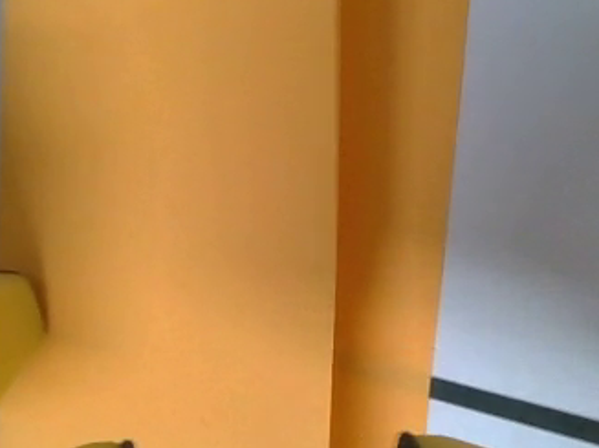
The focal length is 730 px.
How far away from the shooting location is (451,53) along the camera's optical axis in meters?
0.122

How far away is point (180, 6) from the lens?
13.4 centimetres

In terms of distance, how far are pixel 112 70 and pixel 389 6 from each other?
5.6 cm

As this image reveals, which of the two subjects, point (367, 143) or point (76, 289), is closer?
point (367, 143)

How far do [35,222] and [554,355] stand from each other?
0.108m

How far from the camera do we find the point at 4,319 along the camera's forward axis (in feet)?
0.460

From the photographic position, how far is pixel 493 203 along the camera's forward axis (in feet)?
0.396

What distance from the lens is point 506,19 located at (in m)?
0.118

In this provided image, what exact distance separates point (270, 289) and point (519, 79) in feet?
0.182

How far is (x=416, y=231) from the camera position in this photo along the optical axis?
128 millimetres

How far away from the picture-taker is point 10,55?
16.3 centimetres

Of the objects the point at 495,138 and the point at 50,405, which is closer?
the point at 495,138

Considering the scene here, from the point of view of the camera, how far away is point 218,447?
141 mm

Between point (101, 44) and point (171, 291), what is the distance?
0.172 ft

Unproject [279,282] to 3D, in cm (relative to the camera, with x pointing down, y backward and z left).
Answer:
(1.1, -13.1, 0.4)

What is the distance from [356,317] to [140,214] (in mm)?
47

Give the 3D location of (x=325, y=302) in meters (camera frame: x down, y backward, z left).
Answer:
(0.014, -0.128, -0.004)

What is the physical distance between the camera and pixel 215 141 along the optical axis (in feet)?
0.438

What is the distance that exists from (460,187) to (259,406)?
2.15 inches

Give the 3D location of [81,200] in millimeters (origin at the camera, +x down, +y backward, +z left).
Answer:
(-5, -151, 46)
